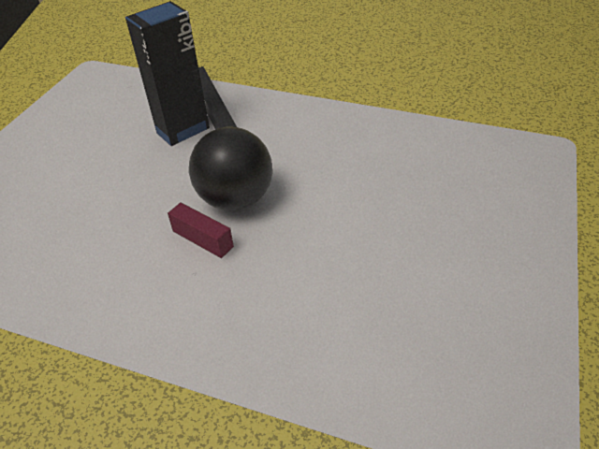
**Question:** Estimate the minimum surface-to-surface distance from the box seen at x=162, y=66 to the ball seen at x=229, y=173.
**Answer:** around 6.6 centimetres

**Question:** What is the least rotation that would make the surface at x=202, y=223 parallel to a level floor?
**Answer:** around 0 deg

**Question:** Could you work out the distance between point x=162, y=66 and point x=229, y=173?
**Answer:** around 12.7 centimetres

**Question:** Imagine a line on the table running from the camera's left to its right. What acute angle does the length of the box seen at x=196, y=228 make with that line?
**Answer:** around 35 deg

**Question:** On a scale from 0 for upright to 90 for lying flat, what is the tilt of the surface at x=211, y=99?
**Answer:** around 89 deg

